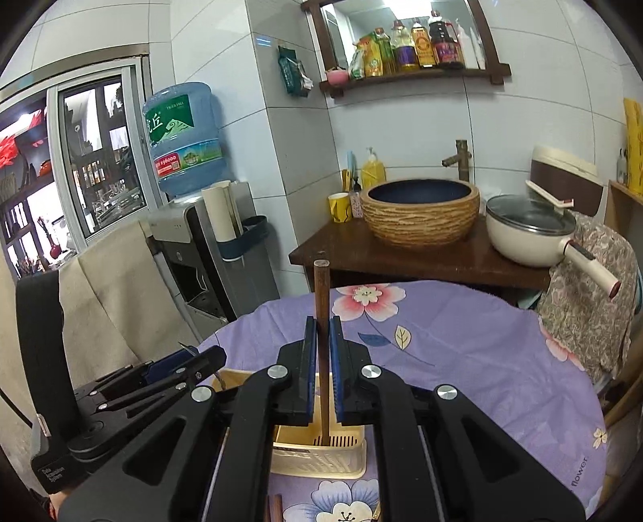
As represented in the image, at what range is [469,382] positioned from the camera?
0.279m

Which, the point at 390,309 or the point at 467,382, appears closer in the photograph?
the point at 467,382

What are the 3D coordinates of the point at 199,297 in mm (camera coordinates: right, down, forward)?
(-523, 165, 963)

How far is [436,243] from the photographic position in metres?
0.612

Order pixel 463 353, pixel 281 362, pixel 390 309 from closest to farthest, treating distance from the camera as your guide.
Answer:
pixel 281 362
pixel 463 353
pixel 390 309

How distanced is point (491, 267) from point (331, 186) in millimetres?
716

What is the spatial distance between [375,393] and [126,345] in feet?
3.523

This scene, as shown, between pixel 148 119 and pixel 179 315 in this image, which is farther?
pixel 179 315

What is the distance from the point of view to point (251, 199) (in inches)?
33.93

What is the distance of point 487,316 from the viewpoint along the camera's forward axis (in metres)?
0.378

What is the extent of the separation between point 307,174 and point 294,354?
2.807 feet

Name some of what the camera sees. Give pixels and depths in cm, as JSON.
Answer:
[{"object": "brown wooden stick", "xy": [322, 289], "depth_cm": 12.1}, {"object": "holder", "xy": [322, 458], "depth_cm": 15.4}]

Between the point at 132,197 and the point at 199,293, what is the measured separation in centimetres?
51.8

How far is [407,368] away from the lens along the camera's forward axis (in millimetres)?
339

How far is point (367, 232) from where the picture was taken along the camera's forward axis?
84.4 centimetres

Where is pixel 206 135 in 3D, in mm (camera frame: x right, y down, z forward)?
(-374, -404, 675)

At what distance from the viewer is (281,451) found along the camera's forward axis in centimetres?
15.2

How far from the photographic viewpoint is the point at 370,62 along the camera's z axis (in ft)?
2.252
